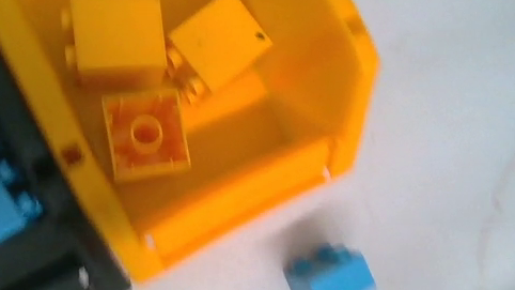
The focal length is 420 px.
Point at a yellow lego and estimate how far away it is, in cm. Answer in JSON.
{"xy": [115, 50], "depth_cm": 18.1}
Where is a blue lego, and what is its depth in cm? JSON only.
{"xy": [325, 280], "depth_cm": 20.2}
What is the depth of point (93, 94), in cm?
20.2
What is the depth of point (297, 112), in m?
0.211
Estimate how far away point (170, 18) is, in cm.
21.6
